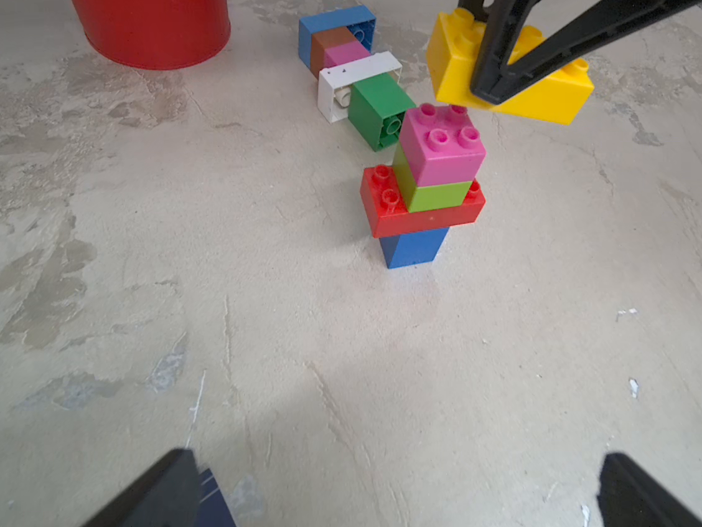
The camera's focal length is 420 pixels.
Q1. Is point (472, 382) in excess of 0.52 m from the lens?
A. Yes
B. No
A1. B

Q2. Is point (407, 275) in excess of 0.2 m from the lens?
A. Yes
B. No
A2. A

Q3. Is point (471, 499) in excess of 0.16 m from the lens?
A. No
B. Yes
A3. B

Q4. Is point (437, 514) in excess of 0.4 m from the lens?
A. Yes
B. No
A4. B

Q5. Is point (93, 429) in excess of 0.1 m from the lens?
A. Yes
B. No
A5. A

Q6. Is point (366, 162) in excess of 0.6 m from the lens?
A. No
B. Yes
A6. A

